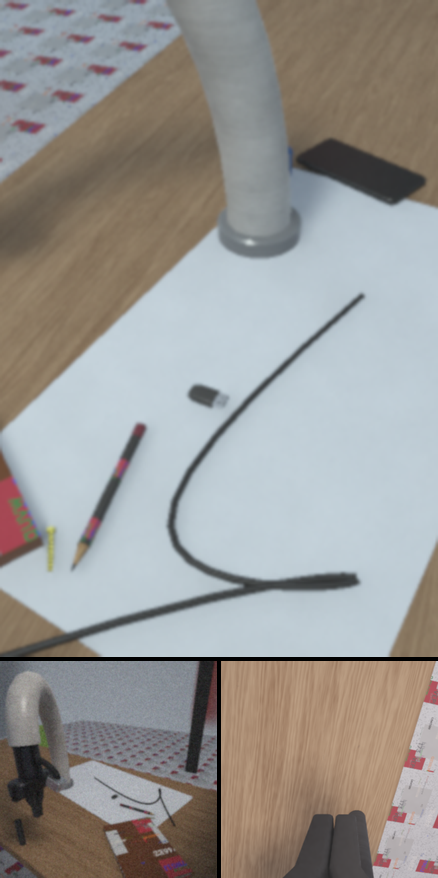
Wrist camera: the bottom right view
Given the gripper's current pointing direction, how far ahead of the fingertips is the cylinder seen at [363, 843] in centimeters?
5 cm.

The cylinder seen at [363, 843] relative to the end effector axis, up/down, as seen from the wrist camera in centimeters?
Down: 6 cm.

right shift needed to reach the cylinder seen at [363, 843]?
Yes.

